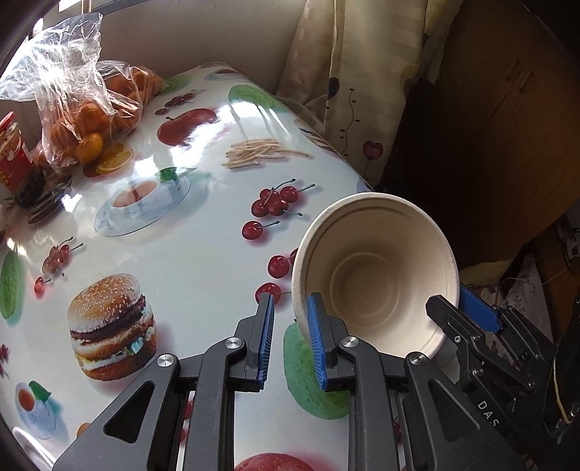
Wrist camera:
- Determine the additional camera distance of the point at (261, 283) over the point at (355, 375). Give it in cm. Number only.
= 10.9
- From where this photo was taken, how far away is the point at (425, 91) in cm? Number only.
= 52.4
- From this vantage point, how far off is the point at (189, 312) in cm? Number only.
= 15.0
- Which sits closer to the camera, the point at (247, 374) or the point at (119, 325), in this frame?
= point at (247, 374)
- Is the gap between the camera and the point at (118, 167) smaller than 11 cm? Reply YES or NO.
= NO.
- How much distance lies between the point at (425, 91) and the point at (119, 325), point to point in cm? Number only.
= 92.8
